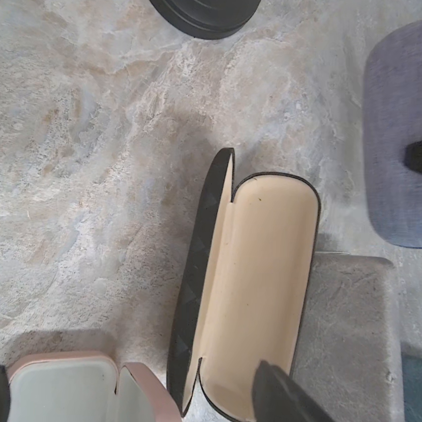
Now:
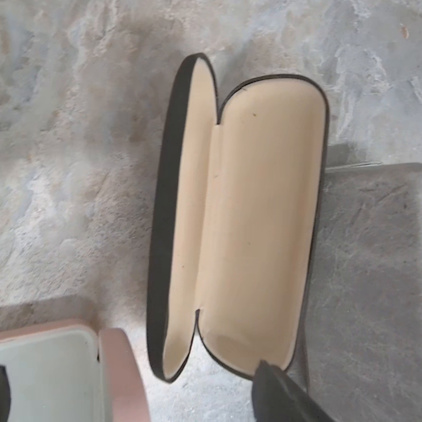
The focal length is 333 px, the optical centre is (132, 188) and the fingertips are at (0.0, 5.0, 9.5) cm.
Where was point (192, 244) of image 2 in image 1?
[206, 297]
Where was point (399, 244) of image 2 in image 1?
[368, 318]
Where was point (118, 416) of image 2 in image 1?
out of view
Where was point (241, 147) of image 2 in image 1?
[247, 224]
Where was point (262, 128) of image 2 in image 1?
[265, 211]
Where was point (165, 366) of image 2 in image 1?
[183, 399]
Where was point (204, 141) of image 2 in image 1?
[222, 214]
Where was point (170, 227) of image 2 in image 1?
[198, 278]
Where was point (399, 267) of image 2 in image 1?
[368, 337]
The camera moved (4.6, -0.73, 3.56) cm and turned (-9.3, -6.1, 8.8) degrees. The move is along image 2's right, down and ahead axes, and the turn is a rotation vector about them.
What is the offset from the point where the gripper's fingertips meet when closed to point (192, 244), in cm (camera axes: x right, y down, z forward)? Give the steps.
Same point in image 1: (206, 297)
Lens distortion: small
Corrected for the turn = (206, 297) rotated by (9.3, 6.1, -8.8) degrees = (253, 227)
Parallax in x = 253 - 192 = 61 px
Pixels from centre = 253 - 132 = 121 px
Depth = (focal length * move right - pixels from centre * move ahead) / parallax = (333 * 4.6 - 121 * 3.56) / 61 = (1531.8 - 430.76) / 61 = 1101.04 / 61 = 18.0 cm
Right of the camera = (x - centre x) * depth / focal length = (192 - 132) * 18.0 / 333 = 3.2 cm
Down from the camera = (y - centre y) * depth / focal length = (244 - 188) * 18.0 / 333 = 3.0 cm
Offset = (right, down, depth) - fingertips = (3.2, 3.0, 18.0) - (0.0, 5.0, 9.5) = (3.2, -2.0, 8.5) cm
Between the fingers? no
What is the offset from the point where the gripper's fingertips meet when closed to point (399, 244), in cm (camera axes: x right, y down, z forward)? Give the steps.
Same point in image 1: (368, 318)
Lens distortion: small
Corrected for the turn = (368, 318) rotated by (9.3, 6.1, -8.8) degrees = (428, 226)
Parallax in x = 428 - 399 = 29 px
Pixels from centre = 428 - 132 = 296 px
Depth = (focal length * move right - pixels from centre * move ahead) / parallax = (333 * 4.6 - 296 * 3.56) / 29 = (1531.8 - 1053.76) / 29 = 478.04 / 29 = 16.5 cm
Right of the camera ~ 13.3 cm
Down from the camera ~ 2.6 cm
Offset = (right, down, depth) - fingertips = (13.3, 2.6, 16.5) - (0.0, 5.0, 9.5) = (13.3, -2.4, 7.0) cm
Between the fingers? no
